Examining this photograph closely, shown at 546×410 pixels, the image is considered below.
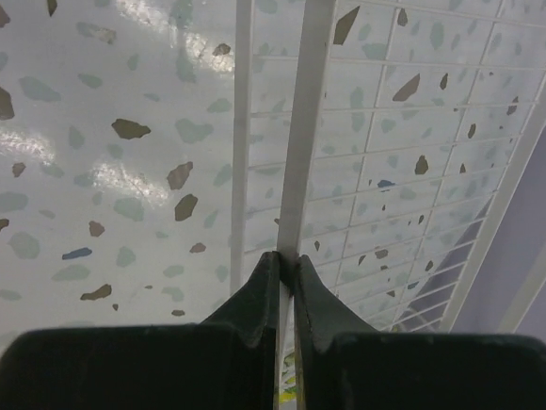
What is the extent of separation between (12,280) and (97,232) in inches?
2.14

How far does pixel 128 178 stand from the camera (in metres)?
0.22

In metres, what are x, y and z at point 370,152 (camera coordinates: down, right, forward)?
(-0.041, 0.076, 0.286)

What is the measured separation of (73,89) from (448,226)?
34.7cm

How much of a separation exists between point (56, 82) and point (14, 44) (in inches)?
0.82

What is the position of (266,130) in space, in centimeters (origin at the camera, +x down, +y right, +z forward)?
(-4.8, -0.4, 24.4)

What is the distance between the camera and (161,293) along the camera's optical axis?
26.9 cm

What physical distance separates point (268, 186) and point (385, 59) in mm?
120

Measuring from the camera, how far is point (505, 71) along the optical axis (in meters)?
0.31

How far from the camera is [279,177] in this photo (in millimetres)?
265

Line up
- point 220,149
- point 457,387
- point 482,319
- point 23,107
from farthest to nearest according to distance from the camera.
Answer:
point 482,319 → point 220,149 → point 23,107 → point 457,387

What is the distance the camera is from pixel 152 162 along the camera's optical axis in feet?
0.73

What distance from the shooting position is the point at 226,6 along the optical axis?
20.0 cm

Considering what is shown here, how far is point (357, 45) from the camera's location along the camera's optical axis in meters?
0.24

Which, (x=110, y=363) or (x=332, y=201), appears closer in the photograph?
(x=110, y=363)

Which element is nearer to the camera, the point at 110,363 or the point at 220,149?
the point at 110,363

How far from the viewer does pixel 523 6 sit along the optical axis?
28.2 centimetres

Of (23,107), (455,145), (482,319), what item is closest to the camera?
(23,107)

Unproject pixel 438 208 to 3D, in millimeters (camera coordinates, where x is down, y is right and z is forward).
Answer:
(4, 162, 354)

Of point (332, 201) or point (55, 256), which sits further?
point (332, 201)

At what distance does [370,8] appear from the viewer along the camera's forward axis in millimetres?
233

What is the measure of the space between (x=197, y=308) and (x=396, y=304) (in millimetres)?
228

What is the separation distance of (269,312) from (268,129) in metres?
0.18
